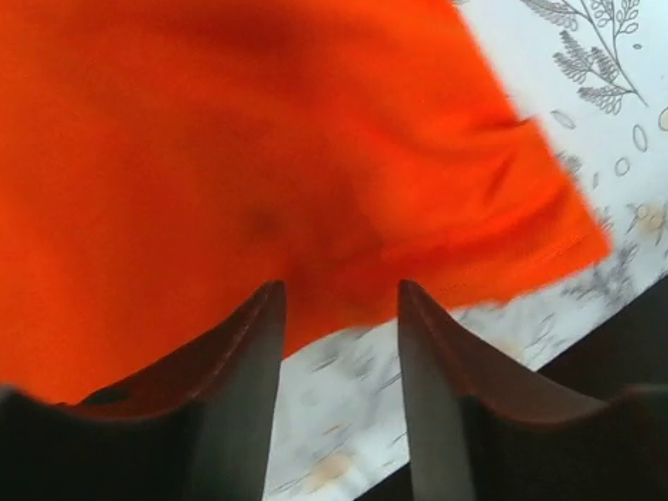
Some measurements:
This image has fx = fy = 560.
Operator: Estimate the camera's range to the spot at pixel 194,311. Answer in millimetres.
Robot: It's 168mm away.
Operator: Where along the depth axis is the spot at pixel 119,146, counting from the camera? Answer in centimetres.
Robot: I'd say 14.2cm.
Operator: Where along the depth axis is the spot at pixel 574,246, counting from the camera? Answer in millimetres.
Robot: The spot at pixel 574,246 sits about 165mm away.
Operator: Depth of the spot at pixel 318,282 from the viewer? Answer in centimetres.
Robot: That's 17.2cm.
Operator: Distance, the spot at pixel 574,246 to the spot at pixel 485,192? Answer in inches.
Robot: 1.3in
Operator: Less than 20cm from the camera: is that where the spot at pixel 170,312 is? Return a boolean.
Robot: True
